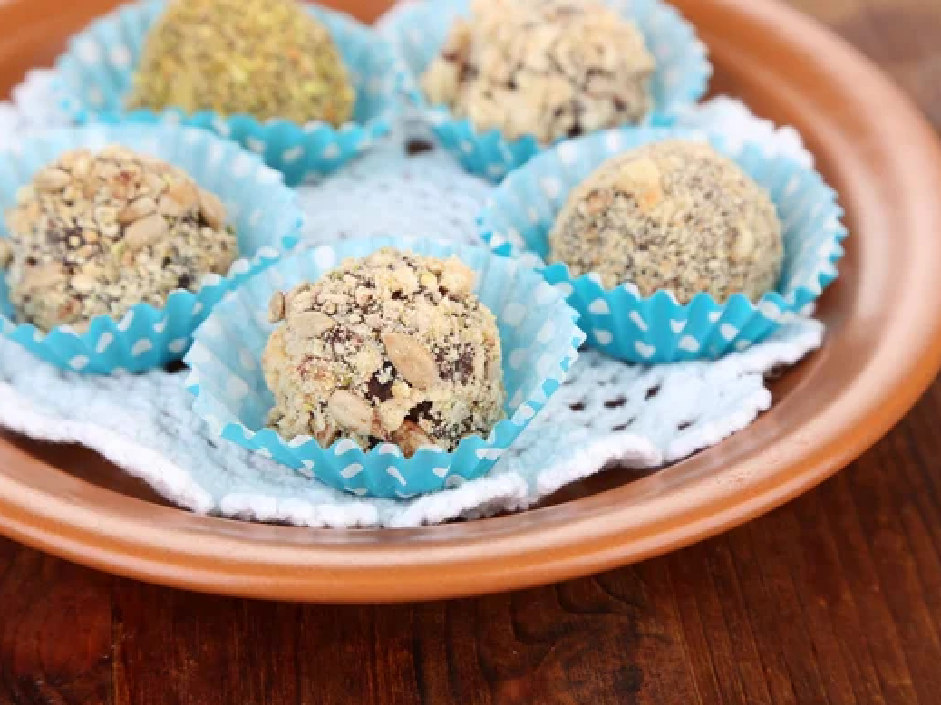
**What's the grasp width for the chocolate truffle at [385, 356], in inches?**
1.4 inches wide.

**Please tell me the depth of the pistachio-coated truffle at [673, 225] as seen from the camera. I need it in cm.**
Approximately 29.4 centimeters.

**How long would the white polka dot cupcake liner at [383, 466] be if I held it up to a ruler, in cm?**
My estimate is 6.0 centimeters.

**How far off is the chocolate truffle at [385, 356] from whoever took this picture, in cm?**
Looks like 26.7 centimeters.

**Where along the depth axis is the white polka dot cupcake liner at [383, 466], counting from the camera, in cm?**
26.7 centimeters.

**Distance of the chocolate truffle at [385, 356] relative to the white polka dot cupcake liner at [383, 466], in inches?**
About 0.6 inches.

